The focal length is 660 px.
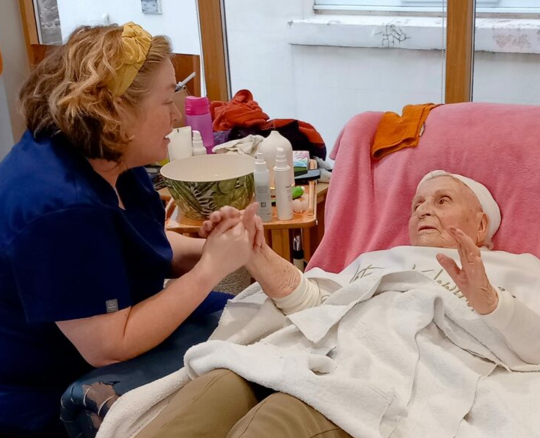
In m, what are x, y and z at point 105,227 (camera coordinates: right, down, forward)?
(-0.31, 0.02, 1.24)

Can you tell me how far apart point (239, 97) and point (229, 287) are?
76 centimetres

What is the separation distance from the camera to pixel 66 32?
149 inches

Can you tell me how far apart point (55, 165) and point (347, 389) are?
2.22 feet

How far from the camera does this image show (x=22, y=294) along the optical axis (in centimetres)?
120

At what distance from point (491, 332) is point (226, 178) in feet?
2.64

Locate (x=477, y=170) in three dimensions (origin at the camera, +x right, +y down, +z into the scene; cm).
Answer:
(55, -13, 176)

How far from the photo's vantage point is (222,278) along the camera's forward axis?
1.43 m

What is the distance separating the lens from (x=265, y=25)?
3.28 meters

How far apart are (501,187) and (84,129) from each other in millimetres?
1072

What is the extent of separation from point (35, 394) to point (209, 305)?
0.47 meters

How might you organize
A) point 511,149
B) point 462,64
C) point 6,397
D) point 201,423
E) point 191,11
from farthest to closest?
point 191,11, point 462,64, point 511,149, point 6,397, point 201,423

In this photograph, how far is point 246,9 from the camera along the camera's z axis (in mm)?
3214

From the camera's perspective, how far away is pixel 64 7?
147 inches

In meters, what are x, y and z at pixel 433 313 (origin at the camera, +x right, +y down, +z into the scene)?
(0.35, 0.20, 1.43)

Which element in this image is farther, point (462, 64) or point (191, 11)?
point (191, 11)

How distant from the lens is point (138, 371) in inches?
51.4

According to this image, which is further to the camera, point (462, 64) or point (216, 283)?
point (462, 64)

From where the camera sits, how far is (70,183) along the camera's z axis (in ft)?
3.97

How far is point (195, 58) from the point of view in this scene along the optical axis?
288 cm

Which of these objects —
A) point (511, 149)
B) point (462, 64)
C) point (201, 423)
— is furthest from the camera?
point (462, 64)

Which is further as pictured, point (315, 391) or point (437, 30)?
point (437, 30)

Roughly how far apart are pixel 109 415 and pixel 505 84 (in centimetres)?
229
